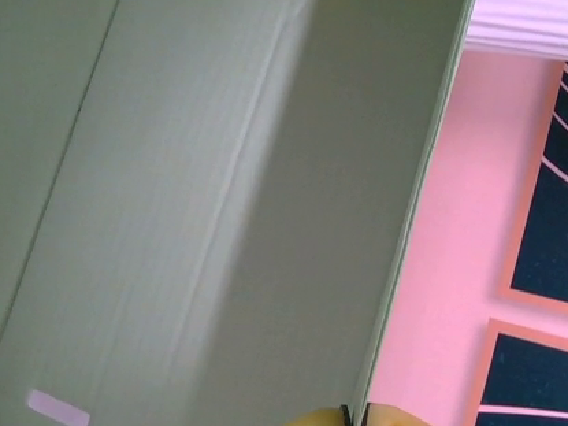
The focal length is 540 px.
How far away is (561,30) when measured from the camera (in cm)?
35.8

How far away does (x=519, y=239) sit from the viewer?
0.50 m

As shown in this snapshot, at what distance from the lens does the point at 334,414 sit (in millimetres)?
85

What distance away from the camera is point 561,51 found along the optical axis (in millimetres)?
370

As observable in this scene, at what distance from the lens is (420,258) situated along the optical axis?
528 mm

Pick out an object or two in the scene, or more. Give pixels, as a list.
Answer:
- paper box (175, 182)

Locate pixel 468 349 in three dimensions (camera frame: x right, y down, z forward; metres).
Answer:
(0.175, 0.130, 0.491)

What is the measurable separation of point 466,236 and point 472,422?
0.578 feet

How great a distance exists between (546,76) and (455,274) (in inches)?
8.63

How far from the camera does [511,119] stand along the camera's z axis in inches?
20.68

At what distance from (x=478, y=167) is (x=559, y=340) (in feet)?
0.60

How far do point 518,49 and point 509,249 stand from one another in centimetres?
19.6

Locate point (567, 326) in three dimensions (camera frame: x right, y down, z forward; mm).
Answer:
(258, 103, 464)

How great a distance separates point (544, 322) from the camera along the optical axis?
472 mm

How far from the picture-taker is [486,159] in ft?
1.72
